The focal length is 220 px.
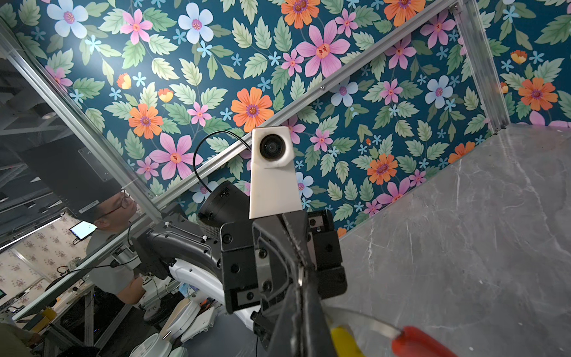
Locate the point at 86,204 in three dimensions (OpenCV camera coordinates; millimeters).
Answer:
(-595, 72, 707)

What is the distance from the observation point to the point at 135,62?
585 mm

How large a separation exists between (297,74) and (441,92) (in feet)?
1.449

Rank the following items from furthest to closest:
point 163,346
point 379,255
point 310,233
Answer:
point 163,346 → point 379,255 → point 310,233

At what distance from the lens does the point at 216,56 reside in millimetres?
586

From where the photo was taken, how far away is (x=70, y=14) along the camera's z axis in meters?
0.546

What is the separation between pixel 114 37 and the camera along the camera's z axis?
56.6cm

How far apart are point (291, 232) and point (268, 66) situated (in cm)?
55.5

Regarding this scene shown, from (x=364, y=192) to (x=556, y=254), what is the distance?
0.431 metres

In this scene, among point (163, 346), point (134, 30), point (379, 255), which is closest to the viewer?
point (379, 255)

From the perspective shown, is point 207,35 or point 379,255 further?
point 207,35

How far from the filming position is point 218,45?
0.579 m

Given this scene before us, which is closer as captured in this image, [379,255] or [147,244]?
[147,244]

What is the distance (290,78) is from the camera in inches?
23.80

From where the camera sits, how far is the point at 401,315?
39.0 centimetres

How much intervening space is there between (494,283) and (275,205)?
0.403 meters

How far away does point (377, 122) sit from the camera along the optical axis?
64.6 centimetres

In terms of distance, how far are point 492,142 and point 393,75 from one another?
330 millimetres

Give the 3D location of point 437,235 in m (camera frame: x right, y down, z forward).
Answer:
(0.338, 0.118, 0.466)

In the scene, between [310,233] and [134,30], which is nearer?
[310,233]

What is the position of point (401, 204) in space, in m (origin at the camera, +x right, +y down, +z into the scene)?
(0.336, 0.069, 0.611)

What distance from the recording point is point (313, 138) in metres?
0.656

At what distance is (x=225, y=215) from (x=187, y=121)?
0.460 meters
